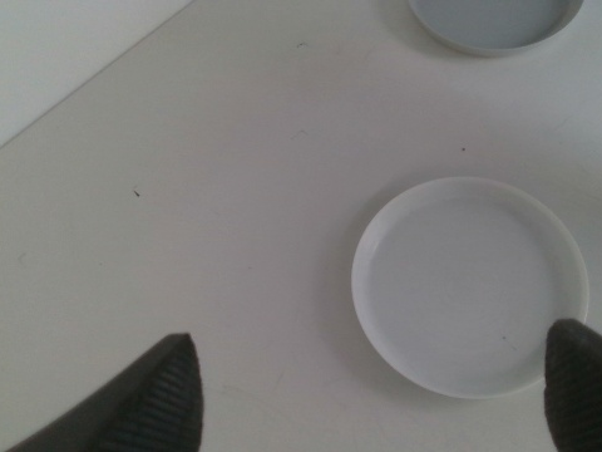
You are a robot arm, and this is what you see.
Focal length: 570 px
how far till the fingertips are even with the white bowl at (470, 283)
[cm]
31.2 cm
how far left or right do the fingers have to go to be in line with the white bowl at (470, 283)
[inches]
3.5 in to the right
